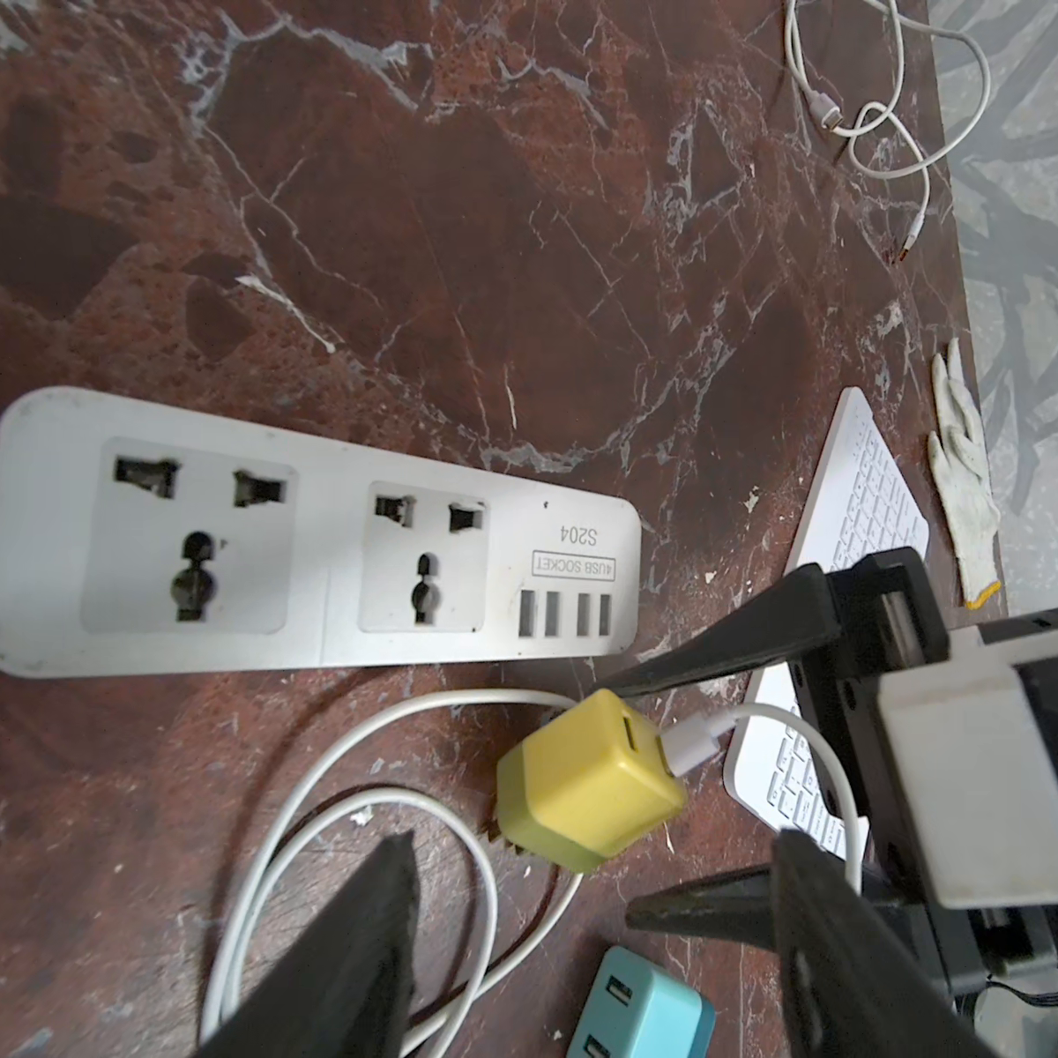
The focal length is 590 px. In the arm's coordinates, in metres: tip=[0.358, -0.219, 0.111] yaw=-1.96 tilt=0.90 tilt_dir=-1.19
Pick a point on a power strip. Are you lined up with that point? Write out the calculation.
Power strip: at (189, 541)
Spot straight below the gripper: (360, 746)
Offset right in the image ≈ -0.048 m
Offset up in the image ≈ 0.049 m
Image right, in the arm's axes = (cos(yaw), sin(yaw)) = (cos(-1.96), sin(-1.96)) = (-0.379, -0.925)
Image up, in the arm's axes = (-sin(yaw), cos(yaw)) = (0.925, -0.379)
Move = offset right · image right + offset up · image up = -0.048 · (-0.379, -0.925) + 0.049 · (0.925, -0.379) = (0.064, 0.026) m
New position = tip + move = (0.358, -0.219) + (0.064, 0.026) = (0.422, -0.193) m
Length of the move = √(0.064² + 0.026²) = 0.069 m
Lined up (within 0.02 m)? 0.069 ≥ 0.02, so no
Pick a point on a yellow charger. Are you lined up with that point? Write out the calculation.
Yellow charger: at (589, 787)
Spot straight below the gripper: (360, 746)
Offset right in the image ≈ 0.048 m
Offset up in the image ≈ -0.011 m
Image right, in the arm's axes = (cos(yaw), sin(yaw)) = (cos(-1.96), sin(-1.96)) = (-0.379, -0.925)
Image up, in the arm's axes = (-sin(yaw), cos(yaw)) = (0.925, -0.379)
Move = offset right · image right + offset up · image up = 0.048 · (-0.379, -0.925) + (-0.011) · (0.925, -0.379) = (-0.028, -0.040) m
New position = tip + move = (0.358, -0.219) + (-0.028, -0.040) = (0.330, -0.259) m
Length of the move = √((-0.028)² + (-0.040)²) = 0.049 m
Lined up (within 0.02 m)? 0.049 ≥ 0.02, so no
